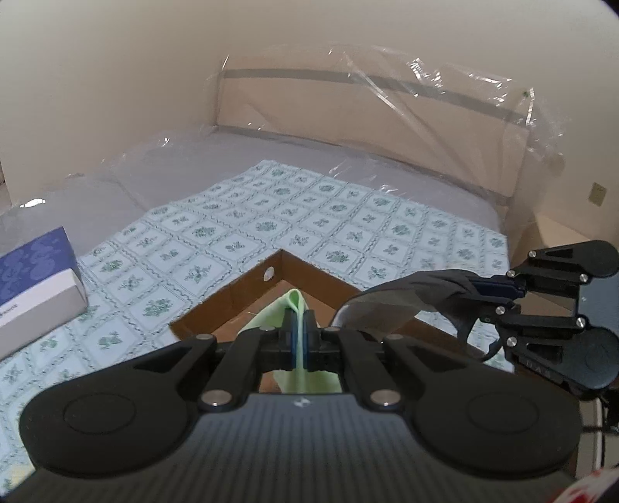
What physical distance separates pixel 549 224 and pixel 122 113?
1.958 meters

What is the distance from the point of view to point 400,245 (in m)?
0.631

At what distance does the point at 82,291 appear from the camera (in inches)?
15.46

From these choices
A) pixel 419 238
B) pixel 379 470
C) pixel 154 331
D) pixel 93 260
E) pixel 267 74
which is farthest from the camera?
pixel 267 74

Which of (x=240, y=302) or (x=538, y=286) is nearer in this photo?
(x=538, y=286)

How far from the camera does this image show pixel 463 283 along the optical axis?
20.4cm

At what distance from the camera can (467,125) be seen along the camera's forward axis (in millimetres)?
927

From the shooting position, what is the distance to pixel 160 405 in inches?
2.07

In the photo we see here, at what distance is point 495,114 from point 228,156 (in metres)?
1.075

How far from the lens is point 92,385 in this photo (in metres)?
0.052

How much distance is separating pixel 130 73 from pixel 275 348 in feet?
4.805

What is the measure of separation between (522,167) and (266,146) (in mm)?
1084

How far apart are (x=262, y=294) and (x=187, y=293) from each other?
12.8cm

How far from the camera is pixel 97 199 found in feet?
2.403

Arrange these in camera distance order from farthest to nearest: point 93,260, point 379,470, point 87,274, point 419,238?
point 419,238
point 93,260
point 87,274
point 379,470

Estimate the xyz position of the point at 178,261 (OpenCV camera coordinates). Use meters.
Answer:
(-0.236, 0.032, 0.516)

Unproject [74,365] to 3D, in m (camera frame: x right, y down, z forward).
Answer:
(-0.338, 0.180, 0.300)

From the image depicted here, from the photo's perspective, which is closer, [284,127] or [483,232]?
[483,232]

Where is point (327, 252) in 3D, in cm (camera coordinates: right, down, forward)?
(5.2, 1.5, 58.4)

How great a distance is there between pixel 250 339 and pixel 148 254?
52.8cm

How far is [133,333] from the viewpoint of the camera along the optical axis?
37.1 centimetres

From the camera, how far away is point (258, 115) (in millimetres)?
1421

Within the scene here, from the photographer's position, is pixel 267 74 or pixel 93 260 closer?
pixel 93 260
